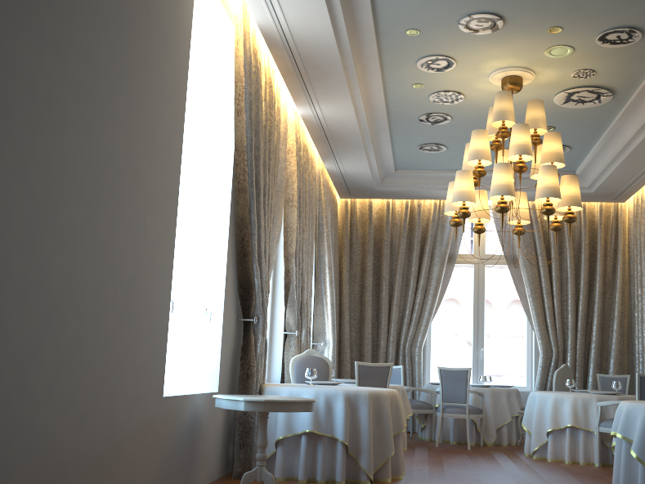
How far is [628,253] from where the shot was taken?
40.8ft

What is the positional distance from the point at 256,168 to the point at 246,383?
2.03 metres

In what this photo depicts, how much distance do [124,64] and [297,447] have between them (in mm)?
3803

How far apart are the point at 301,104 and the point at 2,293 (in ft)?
19.2

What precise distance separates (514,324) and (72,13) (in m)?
16.9

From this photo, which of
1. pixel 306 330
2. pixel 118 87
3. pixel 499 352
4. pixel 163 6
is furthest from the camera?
pixel 499 352

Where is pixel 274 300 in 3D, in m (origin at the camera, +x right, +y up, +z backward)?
(-0.62, -0.75, -9.35)

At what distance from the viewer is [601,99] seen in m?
8.53

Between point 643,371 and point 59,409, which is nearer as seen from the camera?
point 59,409

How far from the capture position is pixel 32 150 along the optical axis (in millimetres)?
3338

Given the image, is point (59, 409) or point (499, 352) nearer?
point (59, 409)

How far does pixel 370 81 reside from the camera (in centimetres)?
829

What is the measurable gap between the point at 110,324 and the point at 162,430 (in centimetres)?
119

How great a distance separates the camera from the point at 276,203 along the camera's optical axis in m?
8.18

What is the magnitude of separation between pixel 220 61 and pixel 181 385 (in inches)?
119

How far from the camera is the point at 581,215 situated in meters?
12.5

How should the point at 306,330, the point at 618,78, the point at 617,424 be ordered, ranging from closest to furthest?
the point at 617,424 → the point at 618,78 → the point at 306,330

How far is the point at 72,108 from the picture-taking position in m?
3.70

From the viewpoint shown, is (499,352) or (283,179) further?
(499,352)

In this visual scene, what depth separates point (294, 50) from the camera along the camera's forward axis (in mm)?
7113

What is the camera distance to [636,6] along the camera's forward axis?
646cm

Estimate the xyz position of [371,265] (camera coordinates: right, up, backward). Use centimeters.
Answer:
(87, -41, -1279)

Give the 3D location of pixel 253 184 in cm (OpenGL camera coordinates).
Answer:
(-64, 54, -680)
